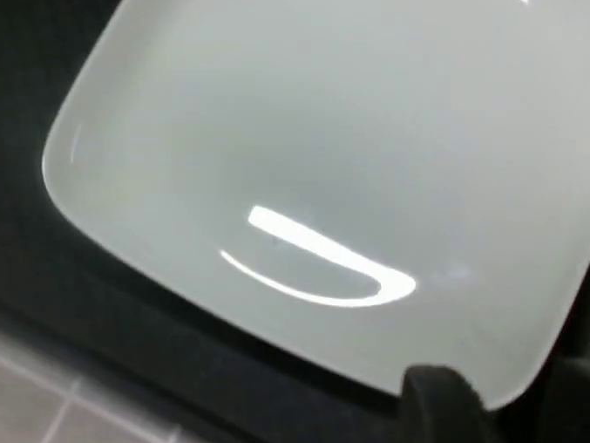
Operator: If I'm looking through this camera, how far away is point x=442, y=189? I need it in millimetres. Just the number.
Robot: 372
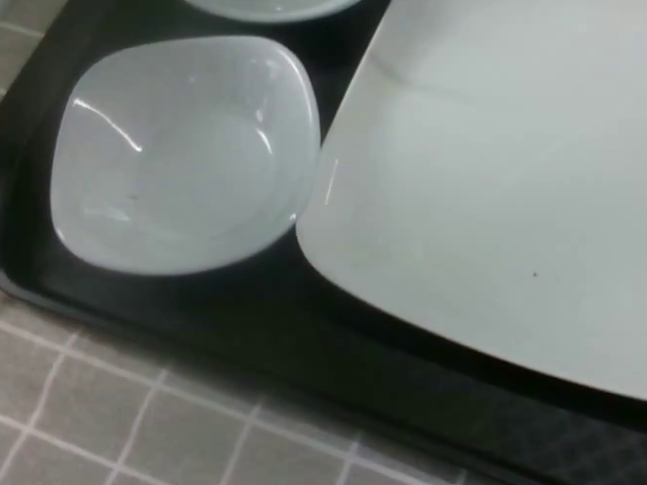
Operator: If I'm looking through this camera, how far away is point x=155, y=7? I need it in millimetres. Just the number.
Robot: 491
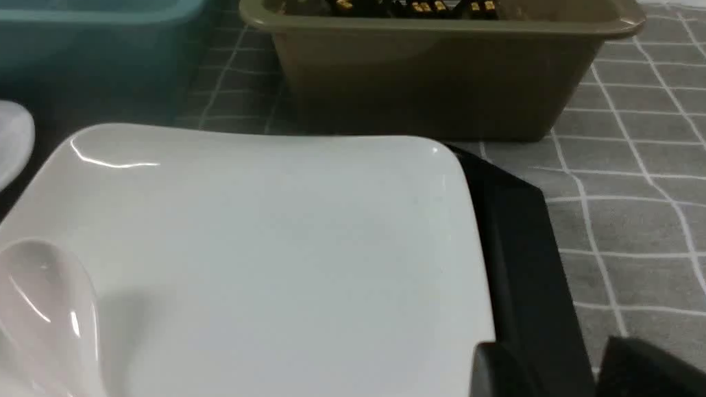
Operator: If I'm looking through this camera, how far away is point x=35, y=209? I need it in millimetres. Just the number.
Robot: 325
